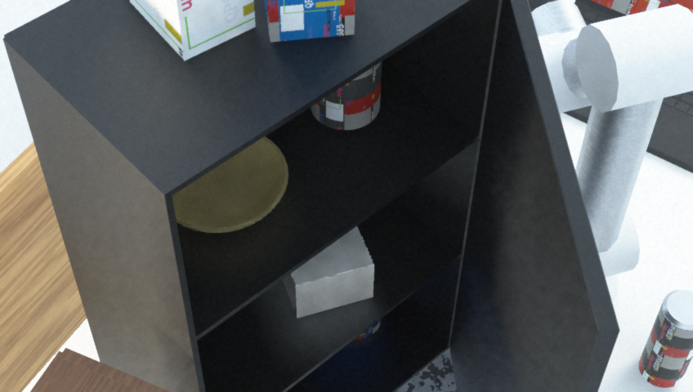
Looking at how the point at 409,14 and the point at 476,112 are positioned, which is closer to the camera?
the point at 409,14

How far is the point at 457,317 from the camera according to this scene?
129.6cm

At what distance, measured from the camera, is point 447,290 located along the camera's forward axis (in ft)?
4.23

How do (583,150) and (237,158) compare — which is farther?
(583,150)

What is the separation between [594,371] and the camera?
0.76 metres

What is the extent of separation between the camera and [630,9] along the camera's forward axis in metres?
1.71

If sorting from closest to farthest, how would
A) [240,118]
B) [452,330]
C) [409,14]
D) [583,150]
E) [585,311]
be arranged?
1. [585,311]
2. [240,118]
3. [409,14]
4. [583,150]
5. [452,330]

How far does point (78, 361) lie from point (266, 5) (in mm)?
328

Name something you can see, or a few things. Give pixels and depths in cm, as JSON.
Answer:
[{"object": "can", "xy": [669, 341], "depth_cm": 126.7}]

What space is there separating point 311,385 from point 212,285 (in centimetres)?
40.1

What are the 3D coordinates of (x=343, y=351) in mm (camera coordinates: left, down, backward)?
(3, 184, -1362)

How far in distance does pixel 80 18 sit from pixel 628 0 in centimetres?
104.0

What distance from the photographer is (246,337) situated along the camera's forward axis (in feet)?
3.78

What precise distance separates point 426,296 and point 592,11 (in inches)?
24.71

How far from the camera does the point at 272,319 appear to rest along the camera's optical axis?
3.828ft

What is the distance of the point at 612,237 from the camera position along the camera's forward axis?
128.1 centimetres

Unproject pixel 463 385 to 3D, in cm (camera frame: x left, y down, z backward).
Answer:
(-13.0, 21.1, -127.9)

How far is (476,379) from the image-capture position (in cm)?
119.4
